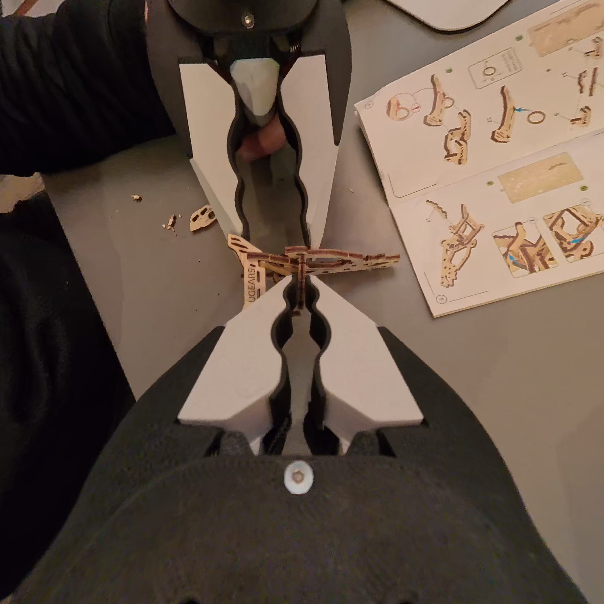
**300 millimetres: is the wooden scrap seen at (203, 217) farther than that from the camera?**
No

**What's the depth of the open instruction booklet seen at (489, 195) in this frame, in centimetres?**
It's roughly 17.1 centimetres from the lens.

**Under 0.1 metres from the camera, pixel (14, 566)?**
No

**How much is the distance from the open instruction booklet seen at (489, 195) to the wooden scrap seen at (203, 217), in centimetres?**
They're about 22.4 centimetres apart.

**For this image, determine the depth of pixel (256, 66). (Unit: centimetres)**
Approximately 13.8 centimetres.

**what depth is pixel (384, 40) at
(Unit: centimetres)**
Around 21.9 centimetres.

